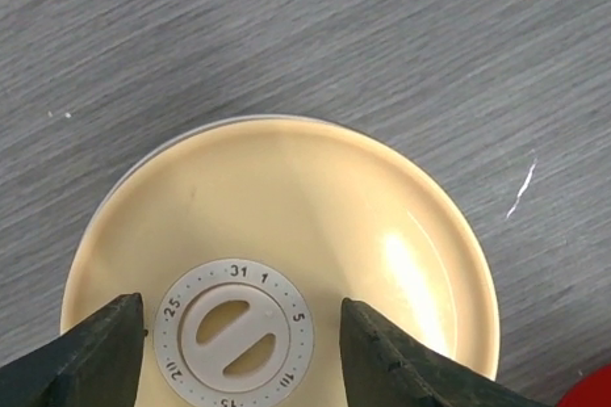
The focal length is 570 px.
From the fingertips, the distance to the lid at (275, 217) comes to 27 mm.
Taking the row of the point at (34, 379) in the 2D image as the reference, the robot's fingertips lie above it.
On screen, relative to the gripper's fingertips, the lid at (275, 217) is higher.
